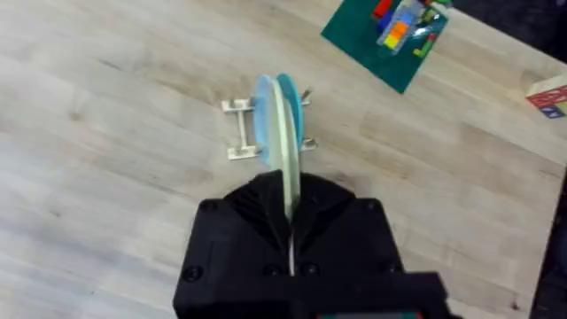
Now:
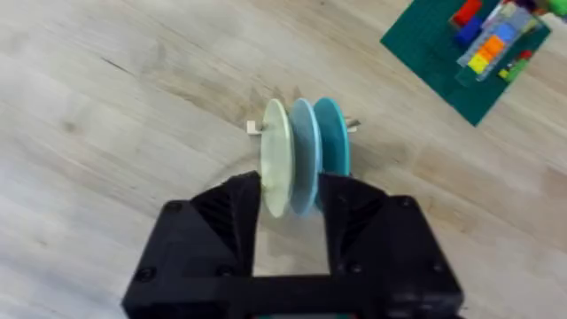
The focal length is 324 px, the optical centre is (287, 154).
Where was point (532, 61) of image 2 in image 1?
[437, 42]
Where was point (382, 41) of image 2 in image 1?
[322, 34]
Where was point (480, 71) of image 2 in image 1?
[393, 47]
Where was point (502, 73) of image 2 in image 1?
[416, 51]
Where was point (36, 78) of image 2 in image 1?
[45, 79]
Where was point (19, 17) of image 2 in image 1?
[29, 32]
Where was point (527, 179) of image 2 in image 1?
[447, 132]
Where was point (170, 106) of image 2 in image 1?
[158, 95]
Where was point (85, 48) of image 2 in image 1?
[85, 52]
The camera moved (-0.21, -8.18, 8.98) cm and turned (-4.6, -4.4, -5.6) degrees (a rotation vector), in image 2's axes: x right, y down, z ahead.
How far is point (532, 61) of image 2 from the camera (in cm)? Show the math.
In image 1: (437, 42)
Lens distortion: small
With the camera's turn undone = (437, 42) rotated by (4.6, 4.4, 5.6) degrees = (486, 24)
Disparity in x = 486 - 532 = -46 px
Pixels from centre = 486 - 287 = 199 px
Depth = (focal length · move right - pixels from centre · move ahead) / disparity = (324 · (-0.21) - 199 · 8.98) / (-46) = (-68.04 - 1787.02) / (-46) = -1855.06 / (-46) = 40.3 cm
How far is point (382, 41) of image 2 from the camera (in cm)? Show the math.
In image 1: (322, 34)
Lens distortion: small
With the camera's turn undone = (322, 34) rotated by (4.6, 4.4, 5.6) degrees = (363, 7)
Disparity in y = 7 - 41 = -34 px
Pixels from centre = 7 - 154 = -147 px
Depth = (focal length · move down - pixels from centre · move ahead) / disparity = (324 · (-8.18) - (-147) · 8.98) / (-34) = (-2650.32 - (-1320.06)) / (-34) = -1330.26 / (-34) = 39.1 cm
